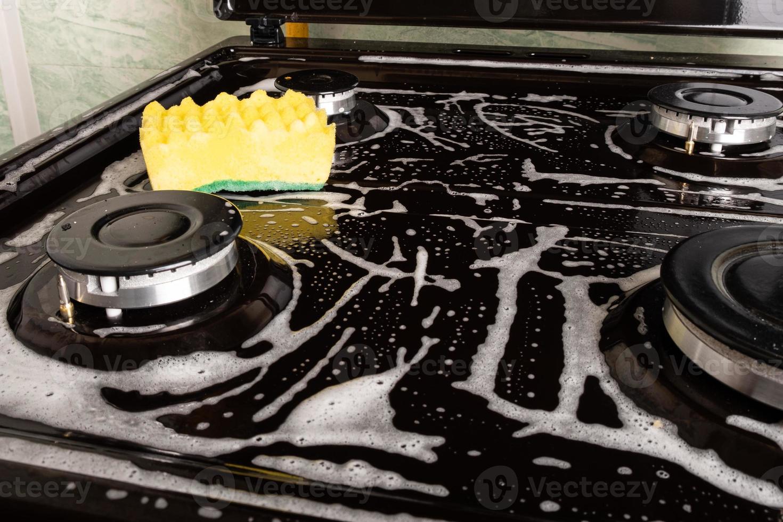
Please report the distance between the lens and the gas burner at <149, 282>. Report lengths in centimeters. Approx. 41.0 centimeters
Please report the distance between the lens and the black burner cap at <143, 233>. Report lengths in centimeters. Approx. 42.9 centimeters
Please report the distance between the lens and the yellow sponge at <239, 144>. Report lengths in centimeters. Approx. 51.6 centimeters
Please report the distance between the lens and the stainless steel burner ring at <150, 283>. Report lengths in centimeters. Approx. 41.0 centimeters
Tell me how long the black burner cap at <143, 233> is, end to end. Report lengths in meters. Approx. 0.078 meters
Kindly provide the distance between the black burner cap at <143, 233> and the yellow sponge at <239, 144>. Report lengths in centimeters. Approx. 10.1 centimeters
